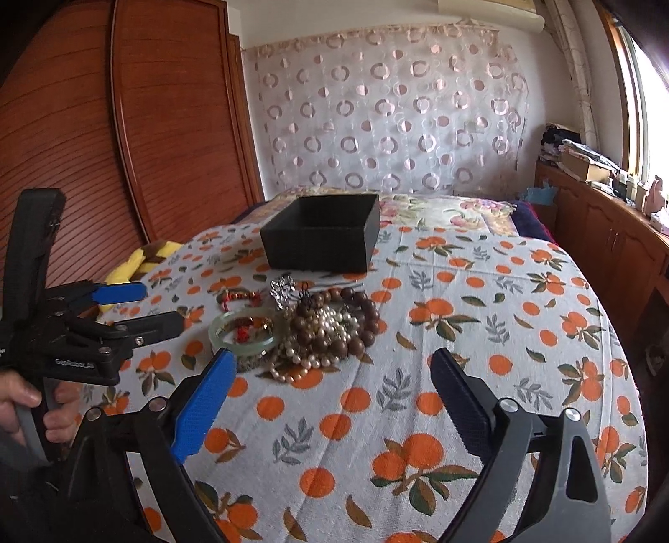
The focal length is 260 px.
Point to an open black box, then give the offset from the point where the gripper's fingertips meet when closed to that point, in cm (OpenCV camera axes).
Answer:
(322, 238), offset (-1.3, -8.3, 14.8)

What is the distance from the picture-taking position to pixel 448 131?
63.62 inches

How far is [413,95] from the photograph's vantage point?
5.013ft

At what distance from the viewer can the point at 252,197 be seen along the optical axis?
4.633 feet

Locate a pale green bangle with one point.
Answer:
(245, 330)

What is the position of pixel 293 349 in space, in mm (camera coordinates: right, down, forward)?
(-31, 53, 197)

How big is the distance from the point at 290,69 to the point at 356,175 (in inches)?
45.36

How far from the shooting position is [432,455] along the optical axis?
0.123 metres

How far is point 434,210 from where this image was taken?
1.135m

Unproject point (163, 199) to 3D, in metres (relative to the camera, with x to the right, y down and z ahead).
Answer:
(-0.677, -0.328, 0.830)

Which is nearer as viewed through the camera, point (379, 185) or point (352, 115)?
point (352, 115)

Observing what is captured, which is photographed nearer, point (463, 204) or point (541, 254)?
point (541, 254)

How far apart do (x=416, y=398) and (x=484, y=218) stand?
44.73 inches

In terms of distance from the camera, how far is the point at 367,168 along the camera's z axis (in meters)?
2.000

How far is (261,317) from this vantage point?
24.8cm

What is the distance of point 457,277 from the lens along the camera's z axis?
0.264 meters

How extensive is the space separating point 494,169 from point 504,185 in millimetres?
154

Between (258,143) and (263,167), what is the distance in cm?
24.1

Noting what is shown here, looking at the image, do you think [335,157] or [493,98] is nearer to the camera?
[493,98]
